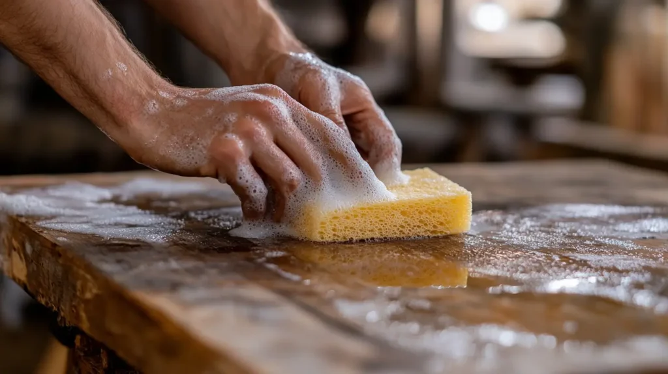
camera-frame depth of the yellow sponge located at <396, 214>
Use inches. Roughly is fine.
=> about 27 inches
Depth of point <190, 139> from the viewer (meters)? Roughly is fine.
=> about 0.65 meters
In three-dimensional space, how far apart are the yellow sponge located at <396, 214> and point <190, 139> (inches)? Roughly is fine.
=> about 5 inches
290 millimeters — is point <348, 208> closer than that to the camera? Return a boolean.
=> false
